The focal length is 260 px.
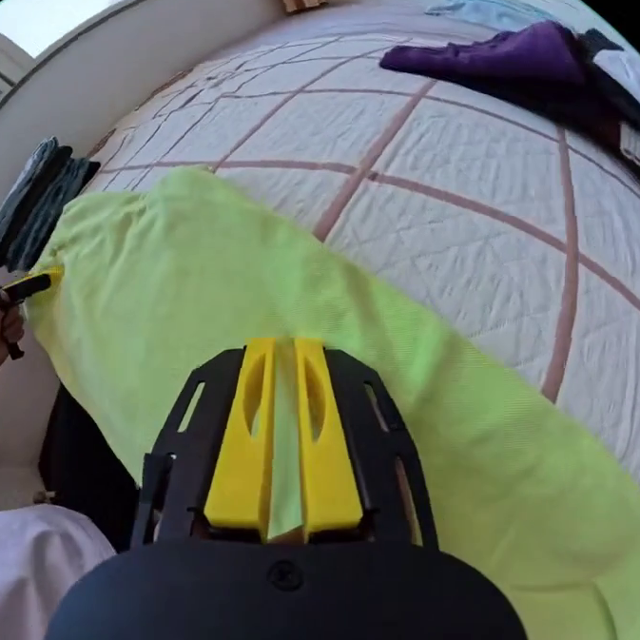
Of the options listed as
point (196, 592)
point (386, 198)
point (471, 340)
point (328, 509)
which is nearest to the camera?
point (196, 592)

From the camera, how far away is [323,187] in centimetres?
22.0

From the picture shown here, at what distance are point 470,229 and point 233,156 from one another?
27.2 cm

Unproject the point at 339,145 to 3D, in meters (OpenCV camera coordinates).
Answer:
(0.023, -0.180, 0.246)

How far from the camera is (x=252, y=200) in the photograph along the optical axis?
0.727 ft

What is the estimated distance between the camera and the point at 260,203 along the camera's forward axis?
0.758 ft

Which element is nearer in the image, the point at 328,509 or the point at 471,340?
the point at 328,509

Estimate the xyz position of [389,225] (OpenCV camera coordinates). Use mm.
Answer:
(51, -70, 189)

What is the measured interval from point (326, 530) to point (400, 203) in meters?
0.211

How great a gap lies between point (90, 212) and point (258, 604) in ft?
1.577

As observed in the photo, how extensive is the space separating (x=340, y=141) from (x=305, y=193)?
8.8 centimetres

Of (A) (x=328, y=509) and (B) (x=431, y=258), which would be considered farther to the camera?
(B) (x=431, y=258)

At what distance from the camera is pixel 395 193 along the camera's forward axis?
202 millimetres

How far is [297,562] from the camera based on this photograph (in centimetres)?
3.7

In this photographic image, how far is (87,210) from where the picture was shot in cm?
29.9

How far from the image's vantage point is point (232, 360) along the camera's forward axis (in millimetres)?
101

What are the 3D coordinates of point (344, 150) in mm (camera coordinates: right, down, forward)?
(27, -168, 239)

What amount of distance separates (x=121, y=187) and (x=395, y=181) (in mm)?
470

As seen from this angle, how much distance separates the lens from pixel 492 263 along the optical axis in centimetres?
16.0

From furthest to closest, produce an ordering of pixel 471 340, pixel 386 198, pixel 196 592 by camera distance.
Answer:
pixel 386 198 → pixel 471 340 → pixel 196 592

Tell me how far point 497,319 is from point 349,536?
14.8 cm

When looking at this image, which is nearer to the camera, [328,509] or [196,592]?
[196,592]

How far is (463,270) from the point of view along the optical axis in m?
0.162
